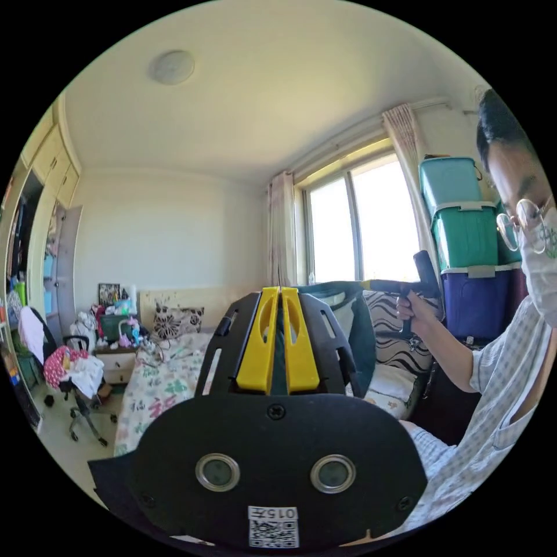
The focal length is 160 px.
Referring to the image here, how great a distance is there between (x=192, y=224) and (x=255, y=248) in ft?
3.93

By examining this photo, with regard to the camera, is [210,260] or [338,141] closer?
[338,141]

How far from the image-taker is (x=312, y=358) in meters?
0.07

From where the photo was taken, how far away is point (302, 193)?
8.497ft

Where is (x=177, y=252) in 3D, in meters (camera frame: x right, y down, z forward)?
(-1.649, -0.500, 2.243)

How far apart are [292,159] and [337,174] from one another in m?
0.81

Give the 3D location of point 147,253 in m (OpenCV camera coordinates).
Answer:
(-2.071, -0.468, 1.968)

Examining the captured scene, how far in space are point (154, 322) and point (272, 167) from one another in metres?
3.05

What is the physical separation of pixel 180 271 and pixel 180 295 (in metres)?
0.37

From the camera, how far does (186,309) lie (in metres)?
2.04

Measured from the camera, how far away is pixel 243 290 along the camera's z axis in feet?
9.21

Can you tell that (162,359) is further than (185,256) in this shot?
No

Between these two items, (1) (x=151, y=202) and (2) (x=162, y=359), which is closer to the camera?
(2) (x=162, y=359)

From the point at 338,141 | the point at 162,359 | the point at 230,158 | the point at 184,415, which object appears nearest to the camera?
the point at 184,415

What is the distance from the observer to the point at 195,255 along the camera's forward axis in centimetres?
240.2

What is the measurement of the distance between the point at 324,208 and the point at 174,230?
2404 mm

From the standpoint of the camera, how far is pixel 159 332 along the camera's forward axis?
1656mm

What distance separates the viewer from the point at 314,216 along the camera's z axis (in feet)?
8.19

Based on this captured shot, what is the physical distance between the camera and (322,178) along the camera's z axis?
2.24 m

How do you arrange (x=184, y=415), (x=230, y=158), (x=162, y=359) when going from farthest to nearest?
(x=230, y=158) → (x=162, y=359) → (x=184, y=415)

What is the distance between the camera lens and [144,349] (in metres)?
1.40

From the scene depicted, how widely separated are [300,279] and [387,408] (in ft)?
6.51

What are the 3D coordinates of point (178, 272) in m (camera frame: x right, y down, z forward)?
(-1.612, -0.168, 2.235)
